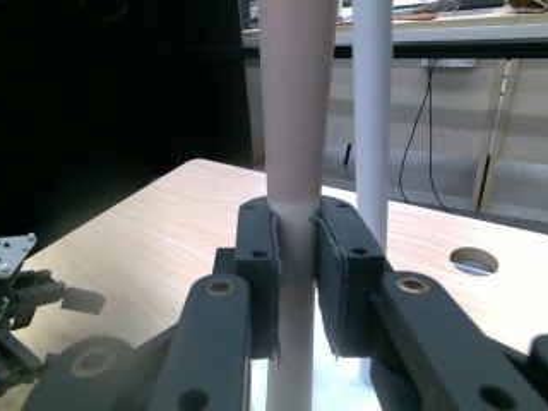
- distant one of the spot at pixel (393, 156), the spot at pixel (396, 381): spot at pixel (393, 156)
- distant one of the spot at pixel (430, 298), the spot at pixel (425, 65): spot at pixel (425, 65)
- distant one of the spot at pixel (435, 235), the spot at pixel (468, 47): spot at pixel (468, 47)
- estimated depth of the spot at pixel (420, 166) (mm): 1675
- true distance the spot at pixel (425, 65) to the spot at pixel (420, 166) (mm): 442
